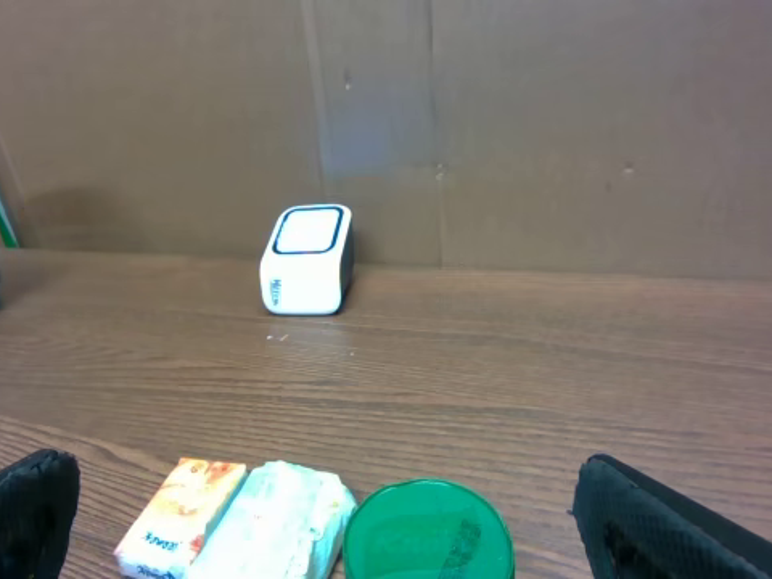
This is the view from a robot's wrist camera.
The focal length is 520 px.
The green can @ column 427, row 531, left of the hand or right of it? right
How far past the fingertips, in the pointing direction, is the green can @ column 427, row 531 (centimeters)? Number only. 7.5
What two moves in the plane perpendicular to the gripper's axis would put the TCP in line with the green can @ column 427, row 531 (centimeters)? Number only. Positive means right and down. 3.9, 10.2
